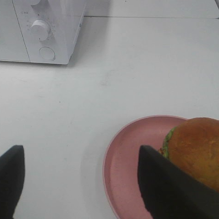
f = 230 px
gripper advance to level with the burger near [201, 151] (mm)	134
the burger near [201, 151] offset left or right (mm; count right as positive)	+147
